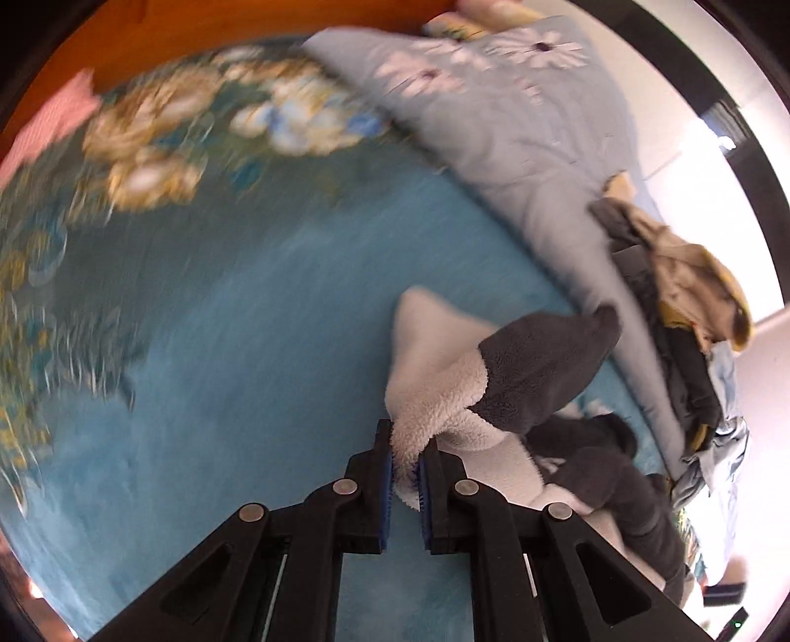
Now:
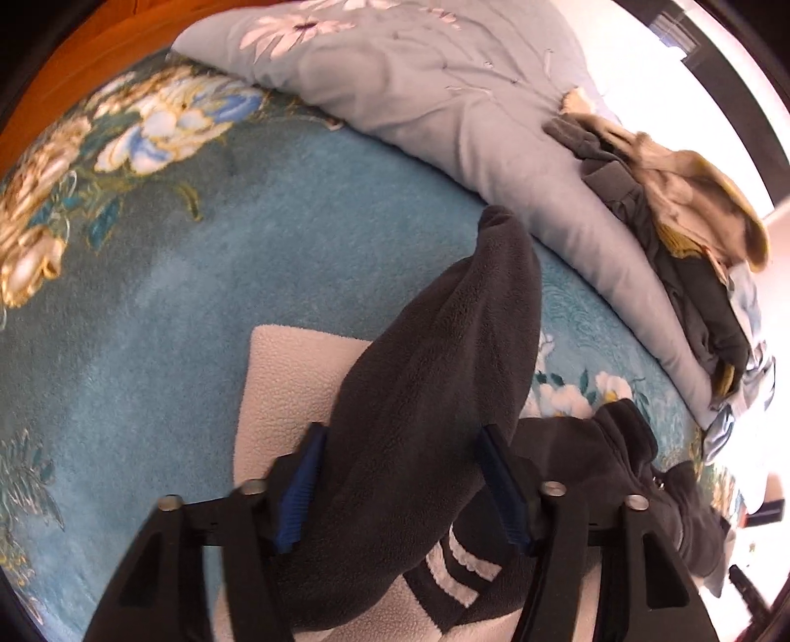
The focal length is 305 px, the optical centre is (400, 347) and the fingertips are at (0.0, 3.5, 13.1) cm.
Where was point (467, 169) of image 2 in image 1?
[528, 231]
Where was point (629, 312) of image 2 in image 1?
[623, 362]
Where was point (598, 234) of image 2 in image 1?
[611, 298]
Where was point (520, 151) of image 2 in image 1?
[568, 225]
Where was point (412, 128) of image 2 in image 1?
[498, 191]
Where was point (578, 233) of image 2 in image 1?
[596, 295]
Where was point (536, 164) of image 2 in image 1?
[577, 238]
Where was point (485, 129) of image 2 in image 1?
[547, 203]
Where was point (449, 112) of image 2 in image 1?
[526, 186]
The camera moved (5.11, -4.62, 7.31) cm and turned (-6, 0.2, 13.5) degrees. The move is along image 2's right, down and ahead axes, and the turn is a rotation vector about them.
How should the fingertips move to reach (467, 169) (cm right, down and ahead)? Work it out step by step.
Match in image 1: (528, 231)
Lens distortion: too large to triangulate
Depth ≈ 21.3 cm
Right of the camera ≈ 5.5 cm
Down from the camera ≈ -14.5 cm
From the fingertips = (right, down, depth) - fingertips = (5.5, -14.5, 21.3) - (0.0, 3.5, 13.1) = (5.5, -18.0, 8.2) cm
Between the fingers? no
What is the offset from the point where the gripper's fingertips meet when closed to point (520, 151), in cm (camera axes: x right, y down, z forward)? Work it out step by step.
Match in image 1: (568, 225)
Lens distortion: too large to triangulate
Depth ≈ 21.2 cm
Right of the camera ≈ 10.6 cm
Down from the camera ≈ -17.2 cm
From the fingertips = (right, down, depth) - fingertips = (10.6, -17.2, 21.2) - (0.0, 3.5, 13.1) = (10.6, -20.7, 8.1) cm
Between the fingers? no
